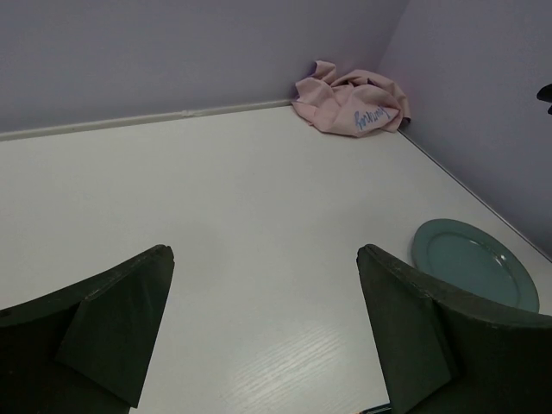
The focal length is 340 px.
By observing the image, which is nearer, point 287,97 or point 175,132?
point 175,132

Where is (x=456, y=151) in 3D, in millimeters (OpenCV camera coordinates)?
(435, -148, 818)

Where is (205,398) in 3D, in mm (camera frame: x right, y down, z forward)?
(-79, 203, 365)

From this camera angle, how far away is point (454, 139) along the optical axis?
0.81 meters

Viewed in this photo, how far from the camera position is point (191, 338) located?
400 mm

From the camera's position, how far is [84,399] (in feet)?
0.27

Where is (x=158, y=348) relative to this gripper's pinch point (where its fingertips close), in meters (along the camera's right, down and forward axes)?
(-0.132, 0.140, 0.235)

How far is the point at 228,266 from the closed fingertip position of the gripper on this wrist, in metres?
0.34

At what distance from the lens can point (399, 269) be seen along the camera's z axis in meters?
0.11

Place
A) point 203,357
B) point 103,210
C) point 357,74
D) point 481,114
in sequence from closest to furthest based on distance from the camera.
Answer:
point 203,357
point 103,210
point 481,114
point 357,74

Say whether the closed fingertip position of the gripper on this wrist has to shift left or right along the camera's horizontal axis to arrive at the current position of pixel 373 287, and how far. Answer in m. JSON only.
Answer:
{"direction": "right", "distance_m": 0.042}

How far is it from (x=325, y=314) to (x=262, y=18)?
568mm

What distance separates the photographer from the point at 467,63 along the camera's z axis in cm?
74.6

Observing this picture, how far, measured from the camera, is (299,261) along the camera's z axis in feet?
1.68

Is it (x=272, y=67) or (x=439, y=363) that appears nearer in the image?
(x=439, y=363)

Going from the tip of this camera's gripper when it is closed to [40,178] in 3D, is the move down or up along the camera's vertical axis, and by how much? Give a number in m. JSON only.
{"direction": "up", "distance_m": 0.067}

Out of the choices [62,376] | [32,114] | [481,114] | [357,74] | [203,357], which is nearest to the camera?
[62,376]

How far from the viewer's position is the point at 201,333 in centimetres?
40.7

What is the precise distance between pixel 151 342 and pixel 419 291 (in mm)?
96

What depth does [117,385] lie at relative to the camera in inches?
3.90

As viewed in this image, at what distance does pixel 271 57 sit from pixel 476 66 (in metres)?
0.45

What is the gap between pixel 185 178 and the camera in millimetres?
567

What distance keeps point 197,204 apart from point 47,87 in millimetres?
320

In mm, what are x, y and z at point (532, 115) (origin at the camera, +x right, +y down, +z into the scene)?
(511, -195, 670)

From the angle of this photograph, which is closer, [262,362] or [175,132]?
[262,362]

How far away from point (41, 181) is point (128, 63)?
0.25 m

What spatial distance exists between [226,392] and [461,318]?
36.6 centimetres
